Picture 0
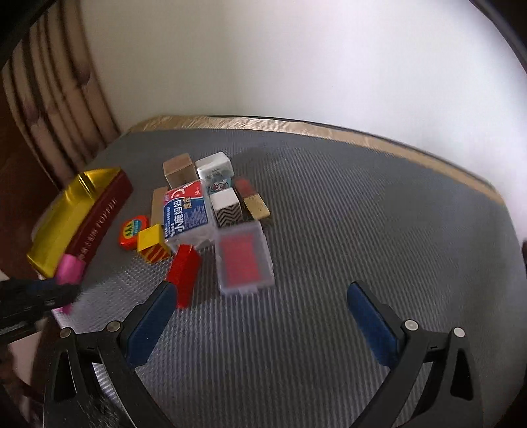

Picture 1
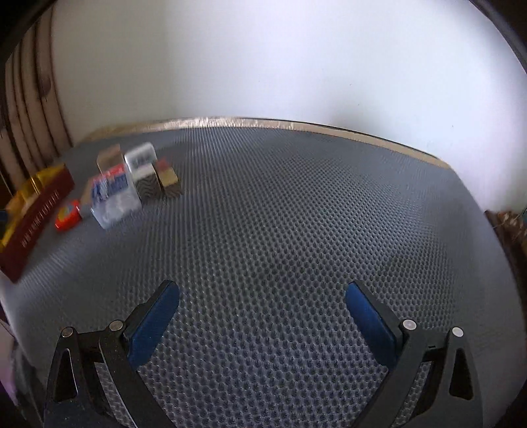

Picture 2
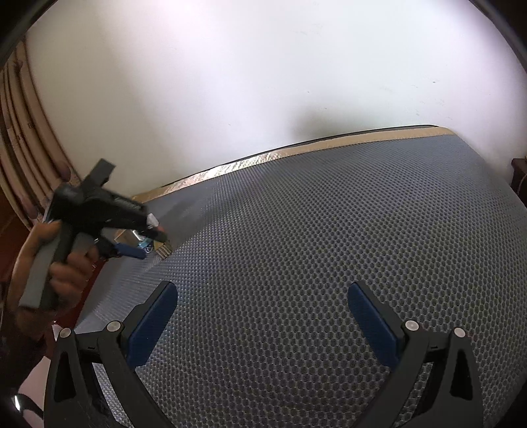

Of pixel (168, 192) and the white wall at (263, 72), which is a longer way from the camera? pixel (168, 192)
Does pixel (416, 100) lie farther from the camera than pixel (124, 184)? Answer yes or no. no
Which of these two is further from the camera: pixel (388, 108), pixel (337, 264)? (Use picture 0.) pixel (388, 108)
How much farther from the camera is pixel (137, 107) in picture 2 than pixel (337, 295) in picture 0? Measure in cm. 29.4
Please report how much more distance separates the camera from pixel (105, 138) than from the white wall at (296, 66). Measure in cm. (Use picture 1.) 7.1
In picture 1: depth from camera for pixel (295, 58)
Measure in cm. 36.5
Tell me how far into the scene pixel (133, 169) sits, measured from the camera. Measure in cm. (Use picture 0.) 40.4
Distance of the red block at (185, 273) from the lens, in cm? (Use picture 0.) 19.0
